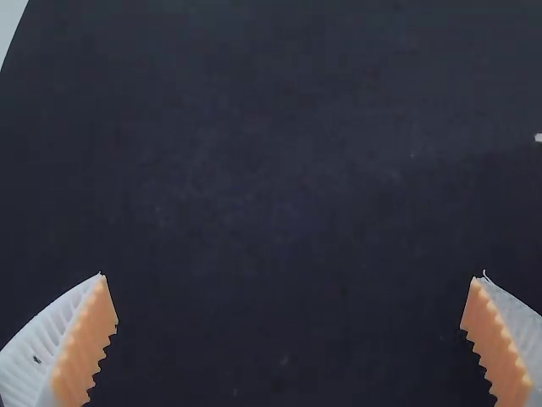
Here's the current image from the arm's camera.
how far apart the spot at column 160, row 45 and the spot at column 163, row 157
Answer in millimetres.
~133 millimetres
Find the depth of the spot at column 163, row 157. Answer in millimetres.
~342 millimetres
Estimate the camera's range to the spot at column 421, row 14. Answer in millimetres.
~389 millimetres
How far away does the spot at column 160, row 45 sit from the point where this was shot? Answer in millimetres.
~402 millimetres
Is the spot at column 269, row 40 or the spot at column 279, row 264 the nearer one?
the spot at column 279, row 264
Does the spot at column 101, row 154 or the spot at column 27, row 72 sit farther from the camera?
the spot at column 27, row 72
